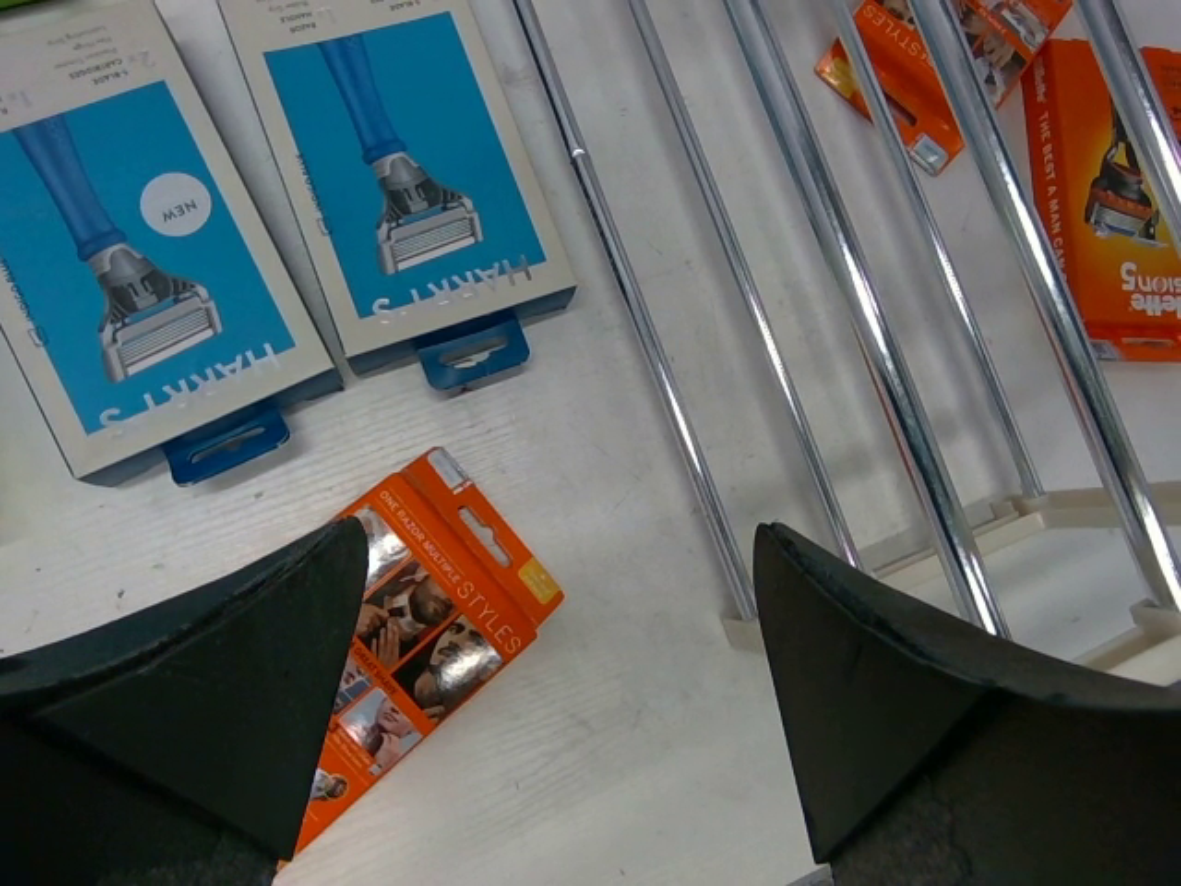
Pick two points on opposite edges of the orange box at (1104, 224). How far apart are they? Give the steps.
Physical size: about 19.0 cm
Edges: (1037, 63), (1161, 360)
Size in the image = sqrt((1161 - 1037)^2 + (360 - 63)^2) = 322 px
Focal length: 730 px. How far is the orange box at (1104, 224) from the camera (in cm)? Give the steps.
Depth = focal length * physical size / size in the image = 730 * 19.0 / 322 = 43.1 cm
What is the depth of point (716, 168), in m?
0.399
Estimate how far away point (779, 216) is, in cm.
40.2
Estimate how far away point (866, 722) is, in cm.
9.0
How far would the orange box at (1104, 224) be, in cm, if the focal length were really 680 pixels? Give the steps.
Depth = focal length * physical size / size in the image = 680 * 19.0 / 322 = 40.1 cm
